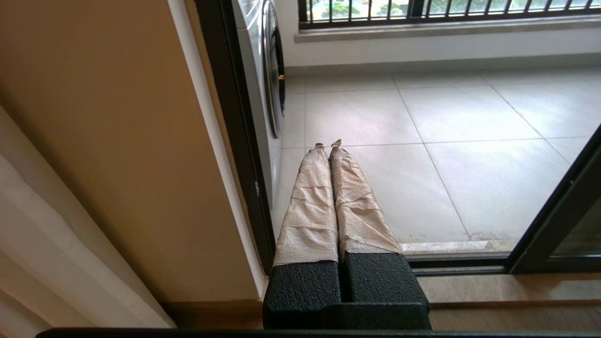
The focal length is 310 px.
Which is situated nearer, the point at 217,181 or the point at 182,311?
the point at 217,181

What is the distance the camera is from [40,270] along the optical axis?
497 millimetres

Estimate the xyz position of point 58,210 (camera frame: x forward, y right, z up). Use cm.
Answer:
(50.2, -40.4, -6.0)

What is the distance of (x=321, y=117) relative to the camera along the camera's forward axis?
1828 mm

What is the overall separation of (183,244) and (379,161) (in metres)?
1.078

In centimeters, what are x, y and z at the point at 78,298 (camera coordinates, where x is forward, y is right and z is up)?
(56.0, -41.5, -23.0)

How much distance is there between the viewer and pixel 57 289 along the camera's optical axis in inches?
20.81

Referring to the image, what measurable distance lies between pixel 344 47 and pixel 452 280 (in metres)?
1.652

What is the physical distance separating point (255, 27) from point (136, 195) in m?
0.548

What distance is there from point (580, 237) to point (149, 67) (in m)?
1.175

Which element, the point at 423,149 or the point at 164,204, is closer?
the point at 164,204

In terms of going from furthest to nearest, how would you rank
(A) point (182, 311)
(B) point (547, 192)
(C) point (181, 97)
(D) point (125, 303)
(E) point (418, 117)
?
(E) point (418, 117)
(B) point (547, 192)
(A) point (182, 311)
(D) point (125, 303)
(C) point (181, 97)

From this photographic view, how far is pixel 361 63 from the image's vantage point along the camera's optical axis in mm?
2153

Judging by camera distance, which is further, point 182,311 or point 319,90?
point 319,90

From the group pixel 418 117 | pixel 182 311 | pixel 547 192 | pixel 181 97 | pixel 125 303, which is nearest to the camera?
pixel 181 97

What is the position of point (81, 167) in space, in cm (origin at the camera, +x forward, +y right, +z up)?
(53.3, -38.9, 1.3)

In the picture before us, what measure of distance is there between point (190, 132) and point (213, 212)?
0.640 feet

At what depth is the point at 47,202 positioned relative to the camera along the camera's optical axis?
48.2 centimetres

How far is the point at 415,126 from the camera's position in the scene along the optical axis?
1694 mm

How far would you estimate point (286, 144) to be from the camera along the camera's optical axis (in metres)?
1.670

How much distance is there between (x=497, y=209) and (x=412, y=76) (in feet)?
3.889

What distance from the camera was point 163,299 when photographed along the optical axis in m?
0.883

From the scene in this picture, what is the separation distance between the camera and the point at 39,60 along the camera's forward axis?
0.404 meters
